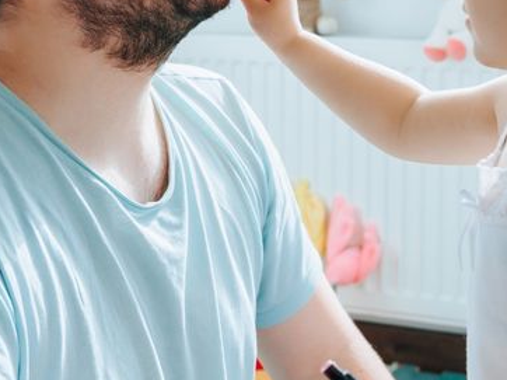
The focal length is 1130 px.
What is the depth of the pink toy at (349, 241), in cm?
222.5
